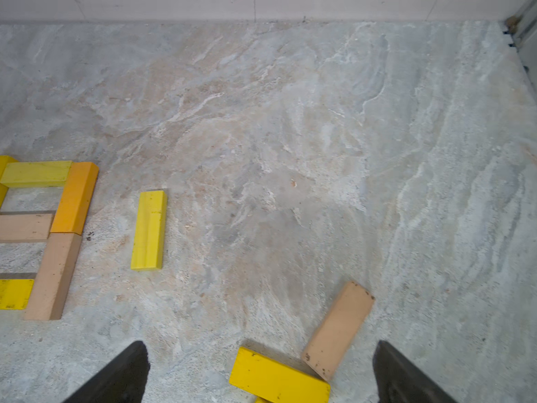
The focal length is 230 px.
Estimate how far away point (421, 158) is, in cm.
30.7
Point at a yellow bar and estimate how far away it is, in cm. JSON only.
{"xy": [11, 296], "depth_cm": 25.6}
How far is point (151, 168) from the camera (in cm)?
32.1
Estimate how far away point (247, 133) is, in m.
0.334
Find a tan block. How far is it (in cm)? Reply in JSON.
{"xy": [322, 354], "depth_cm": 22.4}
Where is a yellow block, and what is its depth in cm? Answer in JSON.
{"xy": [261, 376], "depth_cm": 22.1}
